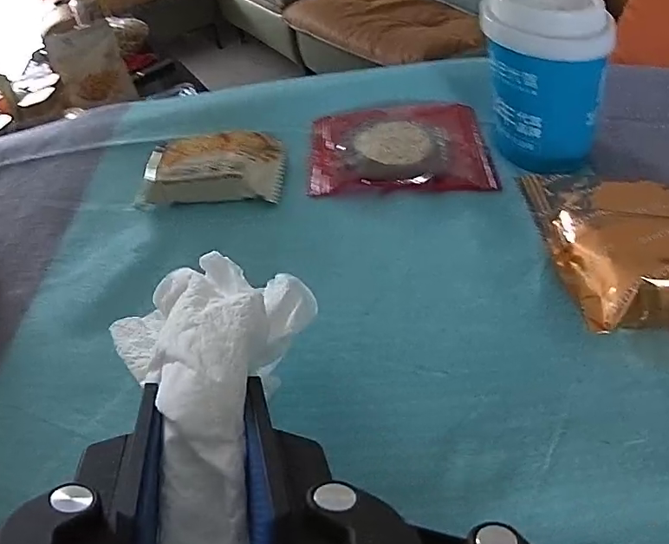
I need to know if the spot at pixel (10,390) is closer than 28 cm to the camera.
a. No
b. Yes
b. Yes
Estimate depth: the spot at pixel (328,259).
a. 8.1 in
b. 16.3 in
a. 8.1 in
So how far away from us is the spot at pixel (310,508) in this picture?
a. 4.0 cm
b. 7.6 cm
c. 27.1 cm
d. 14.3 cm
b. 7.6 cm
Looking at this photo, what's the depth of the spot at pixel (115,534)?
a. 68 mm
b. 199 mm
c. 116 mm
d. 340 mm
a. 68 mm
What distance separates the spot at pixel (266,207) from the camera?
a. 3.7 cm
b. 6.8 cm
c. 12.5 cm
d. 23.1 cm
d. 23.1 cm
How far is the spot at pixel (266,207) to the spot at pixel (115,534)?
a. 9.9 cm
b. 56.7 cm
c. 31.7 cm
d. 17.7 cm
d. 17.7 cm
